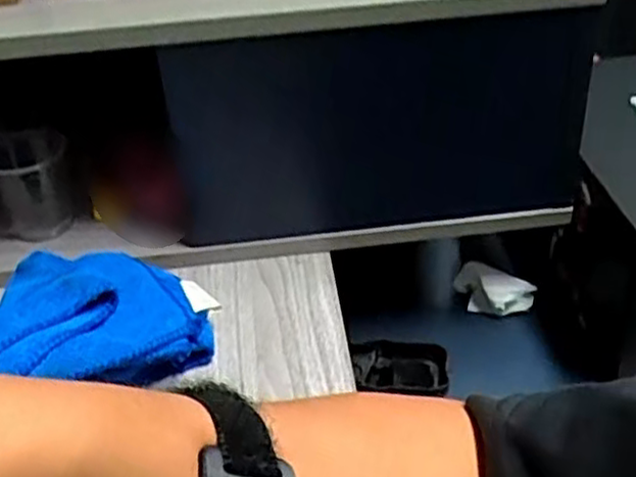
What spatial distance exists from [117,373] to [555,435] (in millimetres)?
285

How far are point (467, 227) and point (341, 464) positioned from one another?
0.388 meters

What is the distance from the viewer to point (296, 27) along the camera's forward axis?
50.3 cm

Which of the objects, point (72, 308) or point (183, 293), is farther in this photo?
point (183, 293)

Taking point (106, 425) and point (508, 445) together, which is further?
point (508, 445)

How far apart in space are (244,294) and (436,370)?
0.172 metres

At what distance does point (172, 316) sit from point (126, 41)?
0.596 ft

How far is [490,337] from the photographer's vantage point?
659 millimetres

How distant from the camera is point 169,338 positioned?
485 millimetres

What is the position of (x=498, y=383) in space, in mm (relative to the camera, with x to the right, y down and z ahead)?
(147, 118, 613)

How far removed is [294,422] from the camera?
9.60 inches

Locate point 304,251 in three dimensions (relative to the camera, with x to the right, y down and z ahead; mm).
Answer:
(-11, 11, 607)

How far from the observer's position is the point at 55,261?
1.621 feet

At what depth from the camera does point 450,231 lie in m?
0.606

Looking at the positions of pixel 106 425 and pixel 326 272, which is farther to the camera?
pixel 326 272

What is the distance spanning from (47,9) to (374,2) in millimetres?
246

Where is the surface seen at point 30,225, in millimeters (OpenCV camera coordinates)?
(-234, -11, 613)

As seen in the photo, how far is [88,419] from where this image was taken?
0.174m

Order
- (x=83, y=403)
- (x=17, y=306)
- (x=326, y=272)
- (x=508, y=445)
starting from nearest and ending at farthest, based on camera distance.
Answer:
(x=83, y=403), (x=508, y=445), (x=17, y=306), (x=326, y=272)

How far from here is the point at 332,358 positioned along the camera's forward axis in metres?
0.509

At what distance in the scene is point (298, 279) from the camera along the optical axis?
580 millimetres

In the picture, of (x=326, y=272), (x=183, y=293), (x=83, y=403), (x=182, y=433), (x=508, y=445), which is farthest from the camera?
(x=326, y=272)

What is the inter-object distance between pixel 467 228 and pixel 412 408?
0.336 meters
